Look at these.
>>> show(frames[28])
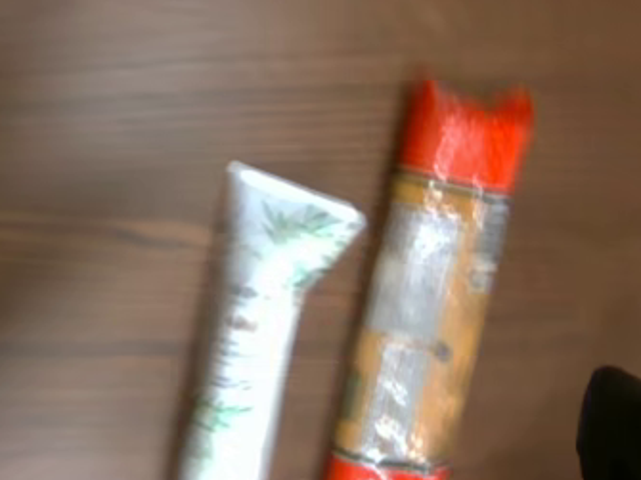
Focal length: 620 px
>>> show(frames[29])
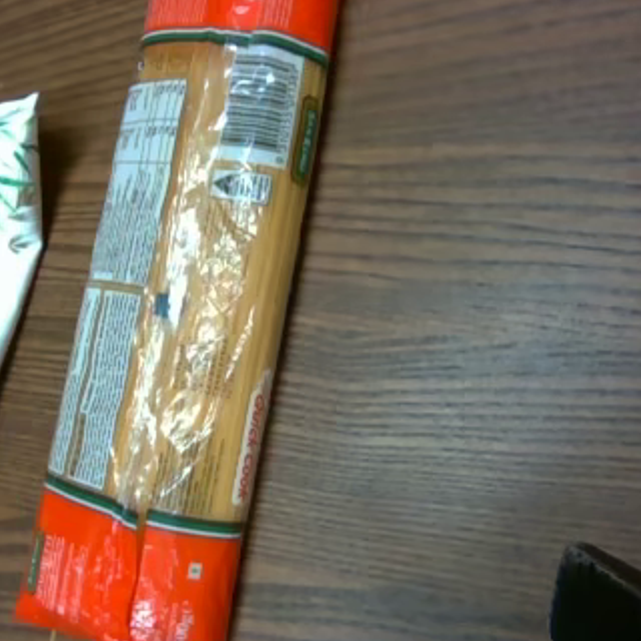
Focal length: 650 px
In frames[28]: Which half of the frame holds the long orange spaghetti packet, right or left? Right
